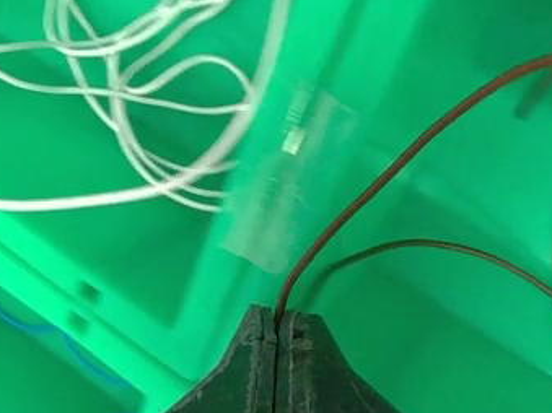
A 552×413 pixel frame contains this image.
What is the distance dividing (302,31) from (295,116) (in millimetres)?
15

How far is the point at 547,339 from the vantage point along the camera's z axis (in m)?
0.200

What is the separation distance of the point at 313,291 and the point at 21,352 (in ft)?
0.552

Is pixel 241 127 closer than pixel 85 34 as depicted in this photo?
Yes

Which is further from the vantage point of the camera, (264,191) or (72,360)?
(72,360)

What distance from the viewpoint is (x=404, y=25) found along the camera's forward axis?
0.390 ft

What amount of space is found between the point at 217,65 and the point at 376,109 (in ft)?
0.347

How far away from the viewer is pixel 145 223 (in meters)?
0.196

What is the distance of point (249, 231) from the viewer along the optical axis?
0.145 m

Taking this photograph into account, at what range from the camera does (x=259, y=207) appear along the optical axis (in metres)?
0.142

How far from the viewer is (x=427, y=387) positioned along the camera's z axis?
183 millimetres

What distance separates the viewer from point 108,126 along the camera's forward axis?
0.731 ft

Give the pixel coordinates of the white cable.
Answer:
(100, 23)

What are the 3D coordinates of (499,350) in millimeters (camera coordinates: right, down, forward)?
(67, 43, 206)

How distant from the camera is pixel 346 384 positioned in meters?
0.098

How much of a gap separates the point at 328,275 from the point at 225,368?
9.0cm

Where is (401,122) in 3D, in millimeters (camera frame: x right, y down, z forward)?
(26, -17, 144)

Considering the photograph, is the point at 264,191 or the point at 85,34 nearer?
the point at 264,191
